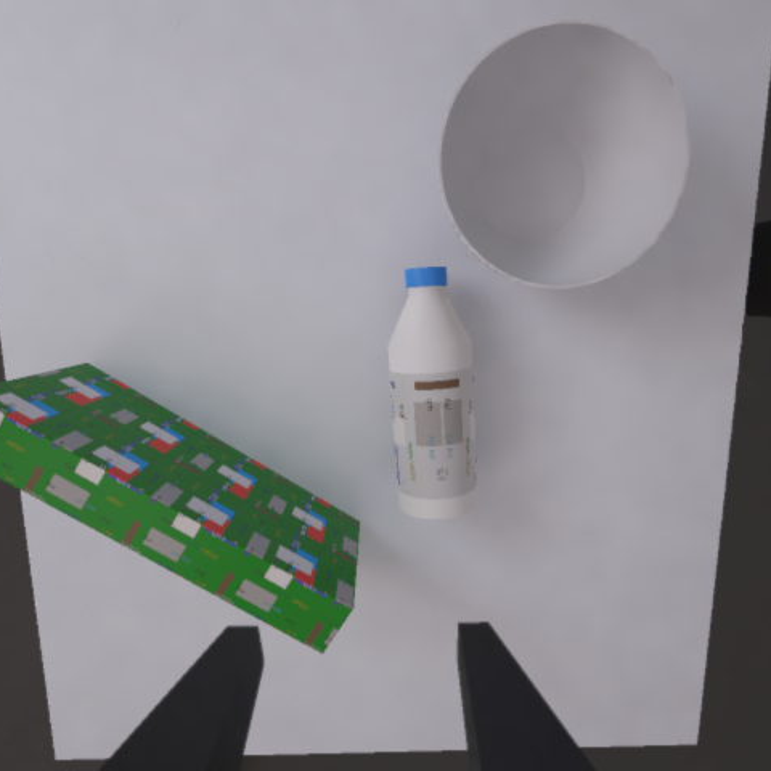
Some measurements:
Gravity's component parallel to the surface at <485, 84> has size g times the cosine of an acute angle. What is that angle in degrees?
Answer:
23°.
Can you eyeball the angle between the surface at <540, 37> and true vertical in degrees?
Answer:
10°.
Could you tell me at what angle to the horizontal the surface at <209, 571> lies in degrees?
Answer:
0°.
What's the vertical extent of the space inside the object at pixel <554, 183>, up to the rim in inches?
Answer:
3 inches.
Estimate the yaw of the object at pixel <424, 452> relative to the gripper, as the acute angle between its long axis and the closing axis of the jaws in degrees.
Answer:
88°.
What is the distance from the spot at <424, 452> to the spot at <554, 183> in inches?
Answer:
9 inches.
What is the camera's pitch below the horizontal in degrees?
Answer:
80°.
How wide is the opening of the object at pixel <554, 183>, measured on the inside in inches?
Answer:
6 inches.
